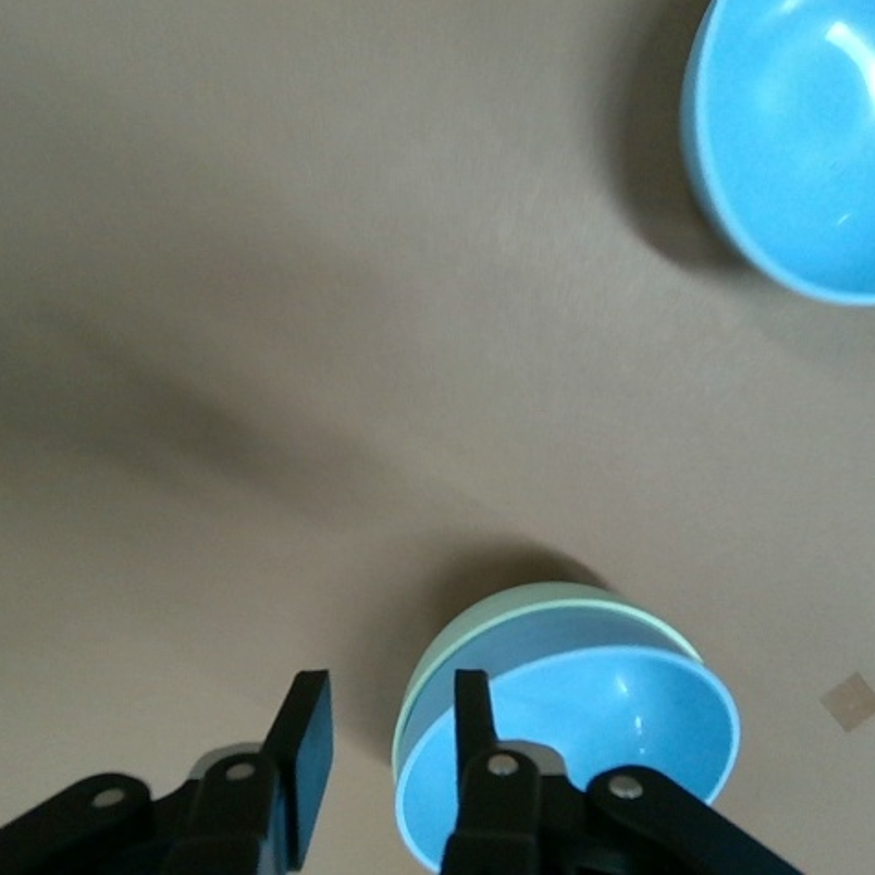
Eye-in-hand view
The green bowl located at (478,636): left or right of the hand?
right
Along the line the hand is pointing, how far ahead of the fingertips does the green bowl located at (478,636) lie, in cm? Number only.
10.2
